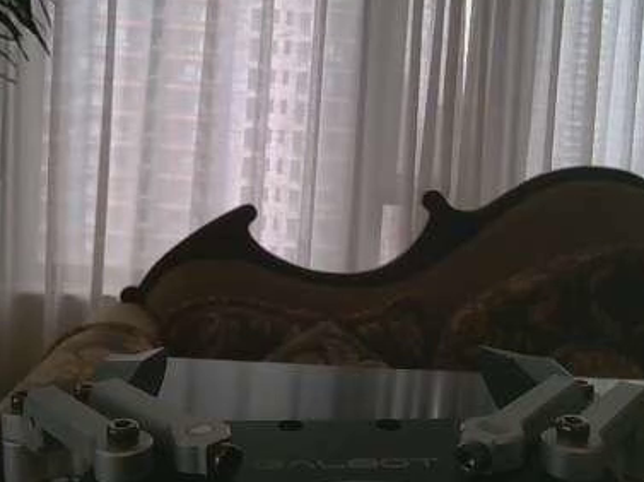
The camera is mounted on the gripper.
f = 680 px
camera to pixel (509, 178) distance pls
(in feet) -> Approx. 9 ft.
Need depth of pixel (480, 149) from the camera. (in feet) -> Approx. 9 ft.
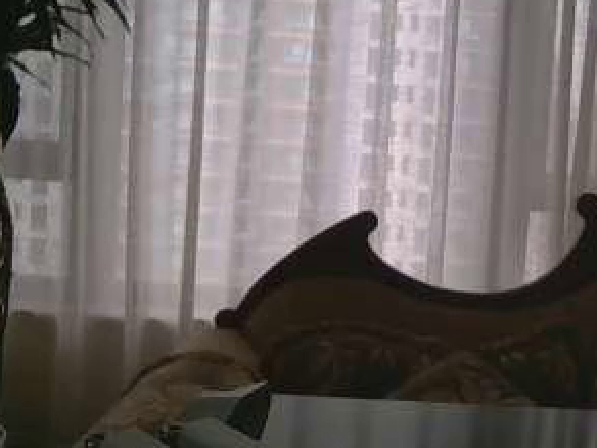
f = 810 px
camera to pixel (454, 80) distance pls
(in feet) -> Approx. 8 ft.
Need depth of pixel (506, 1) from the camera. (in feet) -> Approx. 8 ft.
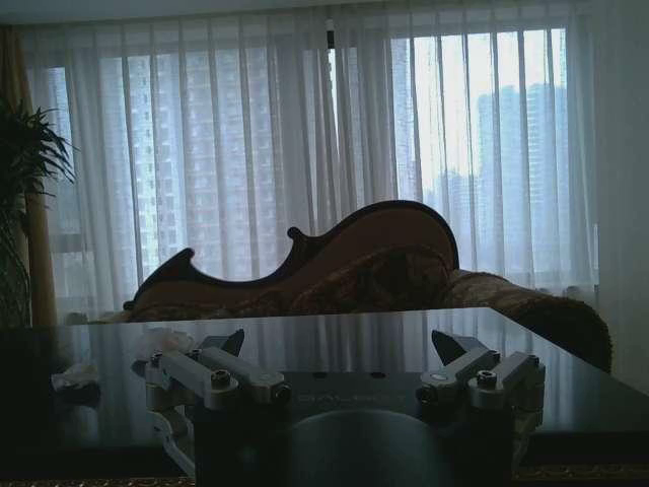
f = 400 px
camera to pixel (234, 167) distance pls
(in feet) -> Approx. 8 ft.
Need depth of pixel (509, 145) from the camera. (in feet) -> Approx. 8 ft.
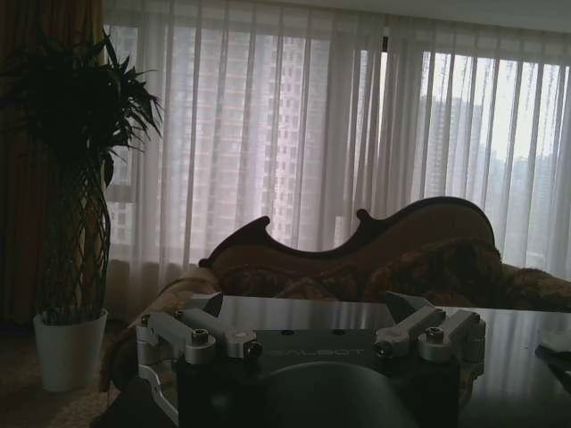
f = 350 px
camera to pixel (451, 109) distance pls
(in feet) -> Approx. 9 ft.
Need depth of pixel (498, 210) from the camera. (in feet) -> Approx. 9 ft.
